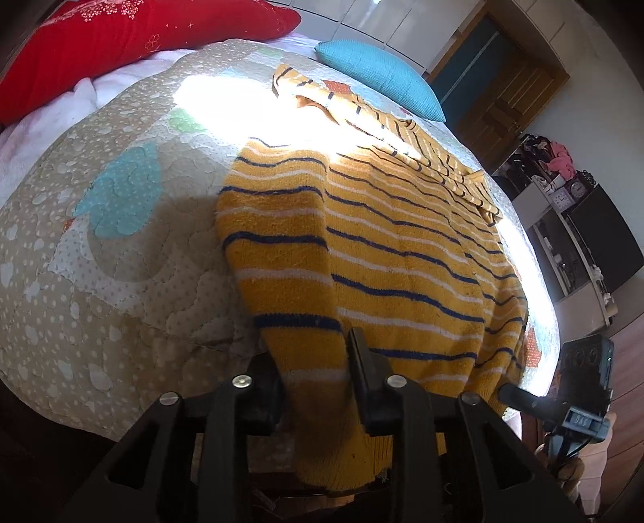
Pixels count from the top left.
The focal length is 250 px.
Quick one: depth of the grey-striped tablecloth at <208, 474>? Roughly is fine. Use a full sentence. I can't spot any grey-striped tablecloth.
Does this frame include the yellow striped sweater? Yep.
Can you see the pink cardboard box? Nope.
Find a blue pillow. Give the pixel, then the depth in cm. <382, 77>, 51 centimetres
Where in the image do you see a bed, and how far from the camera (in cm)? <121, 250>, 10 centimetres
